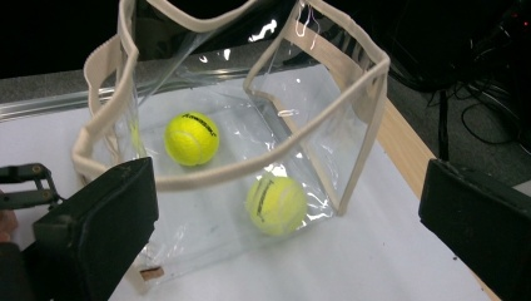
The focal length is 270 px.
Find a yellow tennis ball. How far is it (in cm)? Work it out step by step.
Position in the image: (192, 133)
Edges: (164, 138), (218, 138)
Size in pixels = 218 - 164 = 54 px
Real size: about 6.4 cm
Depth = focal length * real size / size in pixels = 270 * 6.4 / 54 = 32.0 cm
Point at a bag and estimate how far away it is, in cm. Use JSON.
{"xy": [288, 90], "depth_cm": 45.1}
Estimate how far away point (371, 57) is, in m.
0.231
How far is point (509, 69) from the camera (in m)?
1.496
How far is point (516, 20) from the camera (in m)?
1.322
